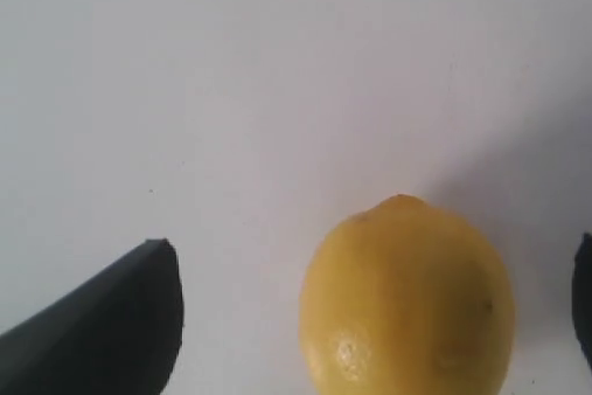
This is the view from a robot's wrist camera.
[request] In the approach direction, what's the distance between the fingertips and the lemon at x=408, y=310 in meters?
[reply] 0.012
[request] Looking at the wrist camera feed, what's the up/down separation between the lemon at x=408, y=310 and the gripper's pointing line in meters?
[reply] down 0.017
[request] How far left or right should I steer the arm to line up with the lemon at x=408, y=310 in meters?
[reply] right 0.007
